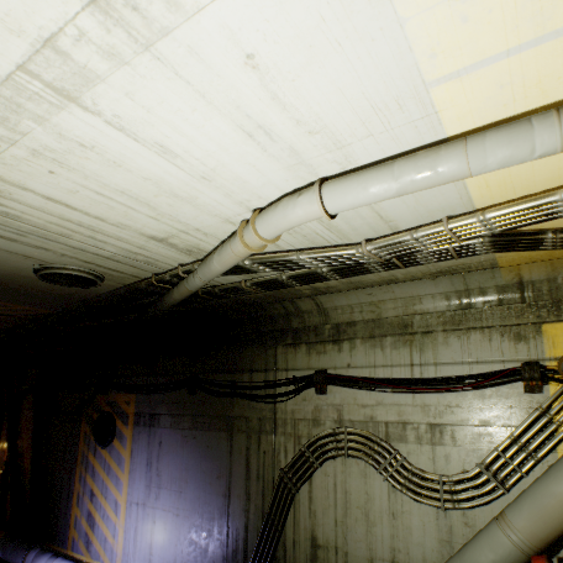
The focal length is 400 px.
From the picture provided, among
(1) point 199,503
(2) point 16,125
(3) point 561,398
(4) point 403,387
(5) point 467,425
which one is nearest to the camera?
(2) point 16,125

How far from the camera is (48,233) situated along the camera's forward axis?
4.22 metres

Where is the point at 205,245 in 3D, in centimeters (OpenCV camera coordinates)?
(-83, -38, 444)

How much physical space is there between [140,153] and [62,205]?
4.06 ft

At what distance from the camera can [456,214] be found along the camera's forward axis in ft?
11.9

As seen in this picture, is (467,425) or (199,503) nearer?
(467,425)

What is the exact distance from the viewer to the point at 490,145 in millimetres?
2360

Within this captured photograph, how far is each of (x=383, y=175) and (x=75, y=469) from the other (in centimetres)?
1051

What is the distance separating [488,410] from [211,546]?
5.39m

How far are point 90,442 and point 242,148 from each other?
9420mm

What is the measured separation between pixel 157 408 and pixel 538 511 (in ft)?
23.4

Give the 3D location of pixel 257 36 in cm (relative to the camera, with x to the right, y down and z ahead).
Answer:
(-11, -114, 196)

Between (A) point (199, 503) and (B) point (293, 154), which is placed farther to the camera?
(A) point (199, 503)

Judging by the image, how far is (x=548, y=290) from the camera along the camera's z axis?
4.92 meters

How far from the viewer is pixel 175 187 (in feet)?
10.7

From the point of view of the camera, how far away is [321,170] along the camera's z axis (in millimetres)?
3006

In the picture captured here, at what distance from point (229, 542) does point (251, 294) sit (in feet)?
14.7

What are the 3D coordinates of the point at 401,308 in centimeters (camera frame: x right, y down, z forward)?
(184, 42, 595)

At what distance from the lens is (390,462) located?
5.40m

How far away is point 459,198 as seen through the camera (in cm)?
334

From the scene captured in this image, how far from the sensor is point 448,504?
4859mm

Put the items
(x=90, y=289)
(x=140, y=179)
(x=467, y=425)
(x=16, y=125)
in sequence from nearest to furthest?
(x=16, y=125)
(x=140, y=179)
(x=467, y=425)
(x=90, y=289)
